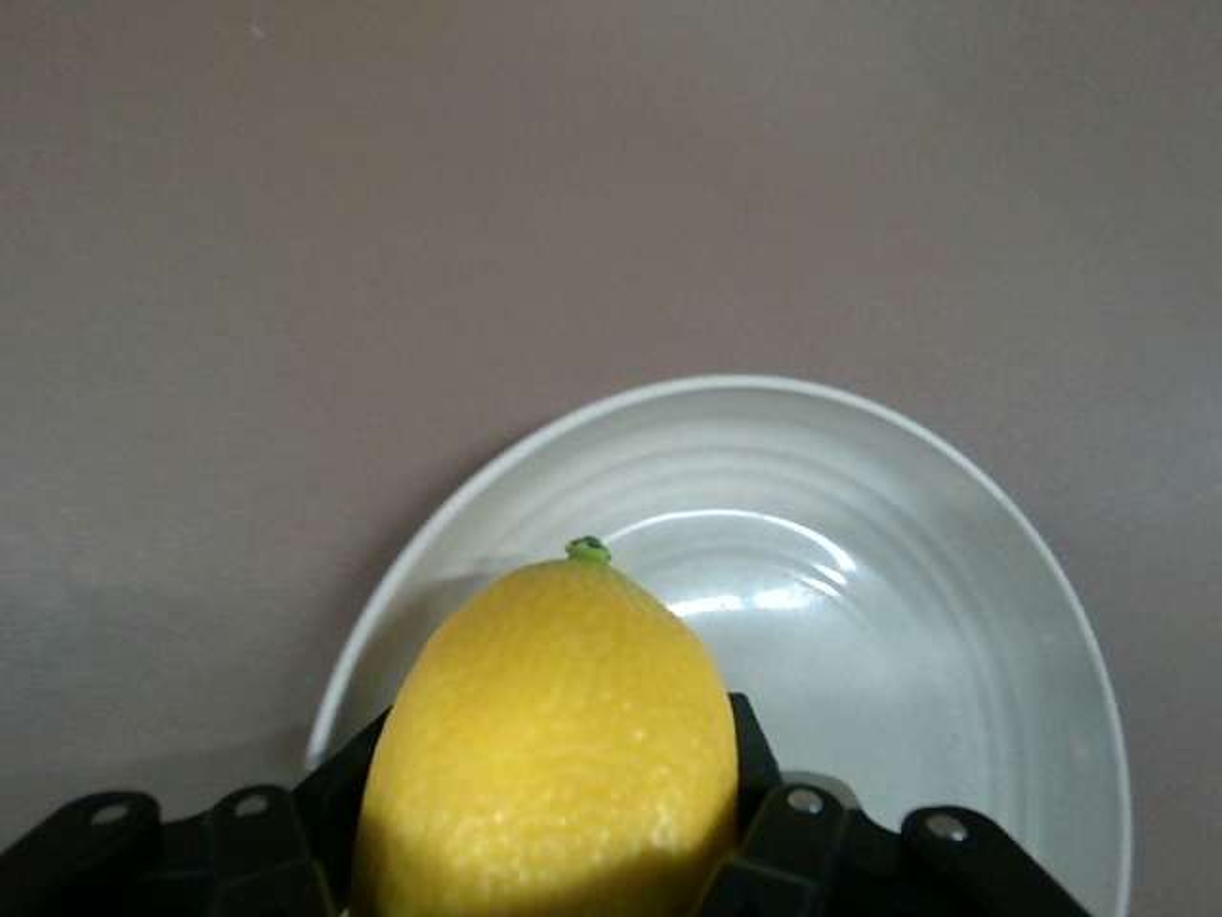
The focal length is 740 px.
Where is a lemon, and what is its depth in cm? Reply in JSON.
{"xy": [554, 772], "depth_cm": 10.1}
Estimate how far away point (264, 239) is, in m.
0.167
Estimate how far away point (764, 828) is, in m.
0.105
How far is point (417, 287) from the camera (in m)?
0.175
